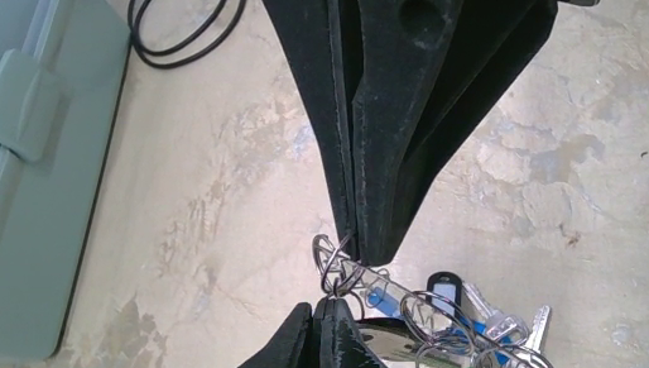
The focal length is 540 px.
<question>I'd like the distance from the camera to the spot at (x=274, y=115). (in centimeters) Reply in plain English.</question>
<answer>The distance from the camera to the spot at (x=274, y=115) is 50.0 cm.</answer>
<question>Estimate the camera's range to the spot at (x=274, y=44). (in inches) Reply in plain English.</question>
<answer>The spot at (x=274, y=44) has a depth from the camera of 21.6 in.</answer>
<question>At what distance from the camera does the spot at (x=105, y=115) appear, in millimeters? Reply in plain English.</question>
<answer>In this image, the depth of the spot at (x=105, y=115) is roughly 597 mm.</answer>
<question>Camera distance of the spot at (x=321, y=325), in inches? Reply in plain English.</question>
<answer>The range from the camera to the spot at (x=321, y=325) is 5.0 in.</answer>
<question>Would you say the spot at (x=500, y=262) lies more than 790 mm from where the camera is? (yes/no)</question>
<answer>no</answer>
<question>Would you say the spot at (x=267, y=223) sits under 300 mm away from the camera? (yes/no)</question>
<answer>no</answer>
